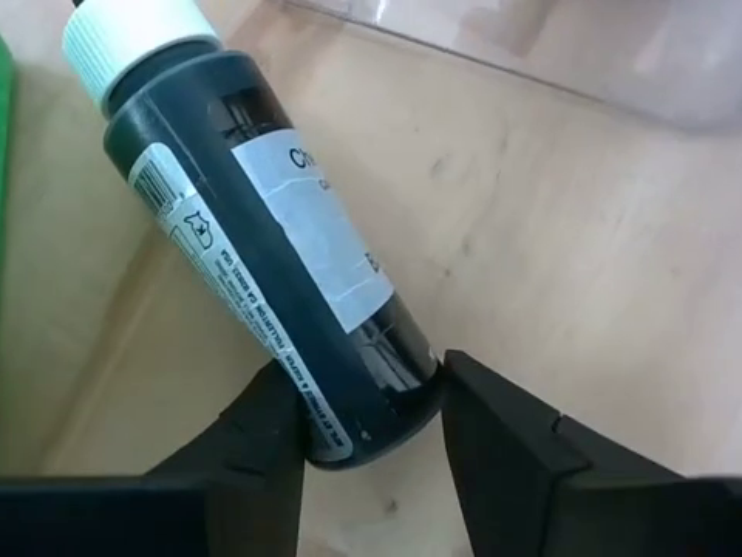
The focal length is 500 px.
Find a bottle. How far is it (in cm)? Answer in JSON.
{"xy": [206, 149], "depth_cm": 8.1}
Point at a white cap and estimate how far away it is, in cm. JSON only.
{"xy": [119, 30], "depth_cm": 8.3}
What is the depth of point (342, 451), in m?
0.09
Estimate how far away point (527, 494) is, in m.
0.07
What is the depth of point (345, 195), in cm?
12.2
